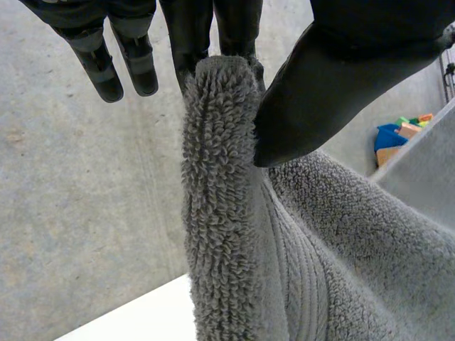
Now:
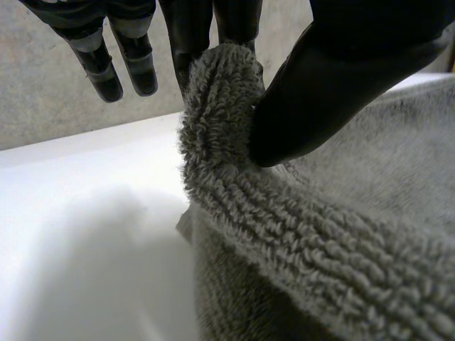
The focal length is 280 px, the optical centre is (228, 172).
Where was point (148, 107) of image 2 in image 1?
[131, 290]
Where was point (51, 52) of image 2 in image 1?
[48, 267]
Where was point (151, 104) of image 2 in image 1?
[133, 287]
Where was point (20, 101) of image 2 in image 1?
[15, 317]
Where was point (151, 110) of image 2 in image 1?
[134, 292]
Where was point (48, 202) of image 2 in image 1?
out of view
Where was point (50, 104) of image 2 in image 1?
[42, 312]
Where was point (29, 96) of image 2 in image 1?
[24, 310]
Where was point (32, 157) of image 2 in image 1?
out of view
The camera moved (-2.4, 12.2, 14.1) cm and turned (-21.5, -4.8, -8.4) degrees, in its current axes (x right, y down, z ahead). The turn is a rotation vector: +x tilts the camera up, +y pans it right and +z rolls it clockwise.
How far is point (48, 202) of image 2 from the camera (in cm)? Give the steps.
Same point in image 1: out of view, so can't triangulate
Estimated depth ~ 26.4 cm
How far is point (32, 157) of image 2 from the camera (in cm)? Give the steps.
Same point in image 1: out of view, so can't triangulate
Estimated depth ~ 43.0 cm
